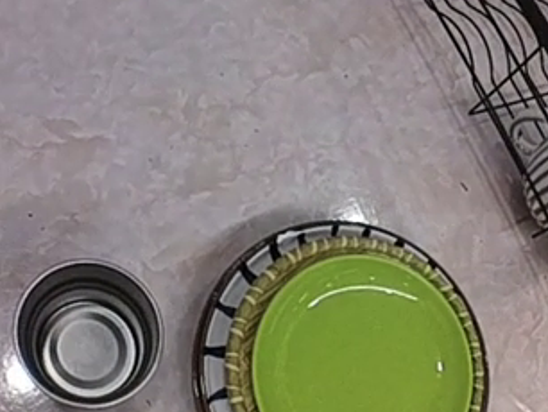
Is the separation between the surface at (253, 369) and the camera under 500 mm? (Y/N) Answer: Y
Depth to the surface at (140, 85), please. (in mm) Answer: 463
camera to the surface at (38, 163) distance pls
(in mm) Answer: 419
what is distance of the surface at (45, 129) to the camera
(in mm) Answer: 428
